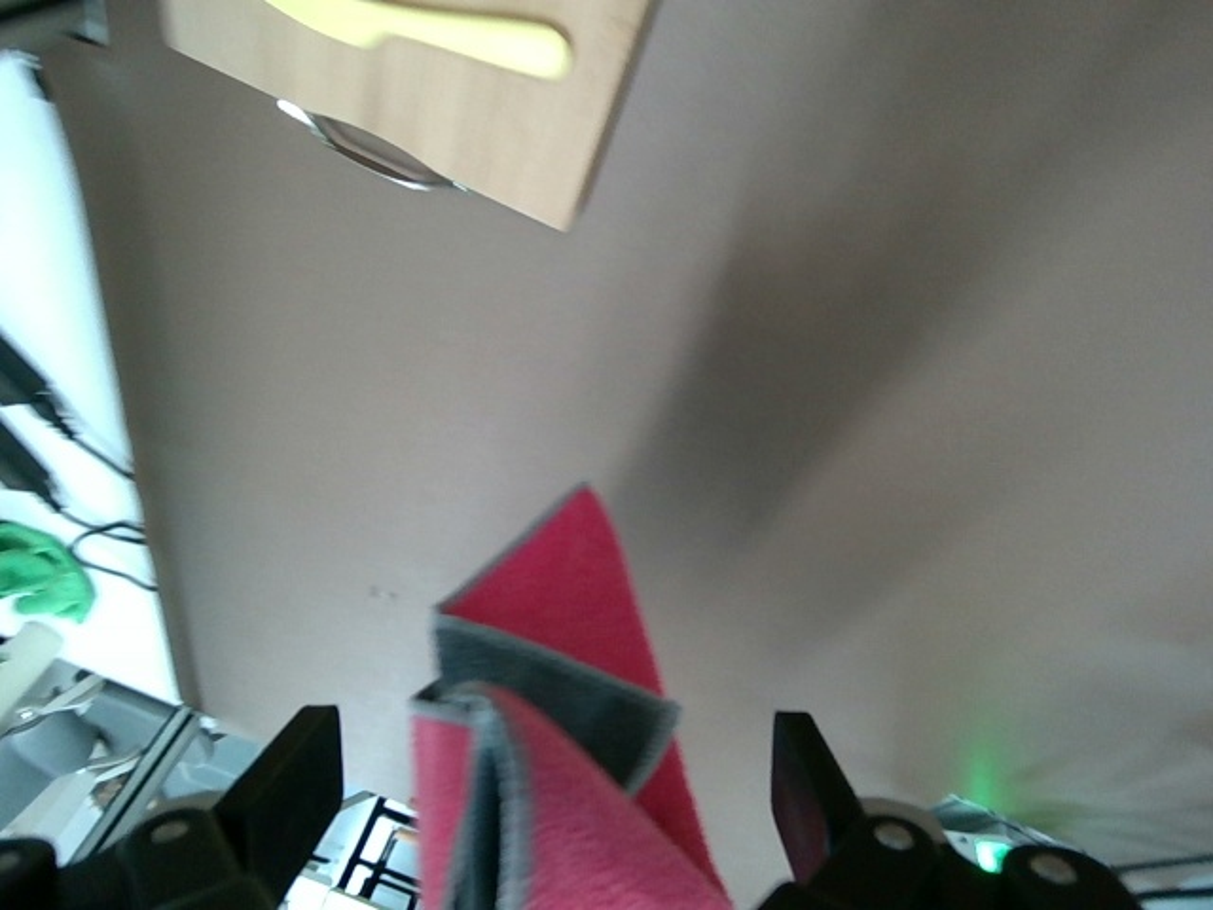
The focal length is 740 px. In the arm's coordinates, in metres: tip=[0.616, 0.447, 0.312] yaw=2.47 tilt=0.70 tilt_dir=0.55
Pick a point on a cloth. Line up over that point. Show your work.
Cloth: pixel (554, 791)
Going straight down, the gripper lands at: (563, 725)
Error right in the image ≈ 0.002 m
Error up in the image ≈ -0.002 m
Image right, in the arm's axes = (cos(yaw), sin(yaw)) = (cos(2.47), sin(2.47)) = (-0.783, 0.622)
Image up, in the arm's axes = (-sin(yaw), cos(yaw)) = (-0.622, -0.783)
Move = error right × image right + error up × image up = 0.002 × (-0.783, 0.622) + (-0.002) × (-0.622, -0.783) = (0.000, 0.003) m
Target = tip + move = (0.616, 0.447) + (0.000, 0.003) = (0.616, 0.450) m
Distance to move = √(0.000² + 0.003²) = 0.003 m
Lined up before moving (within 0.02 m)? 0.003 < 0.02, so yes
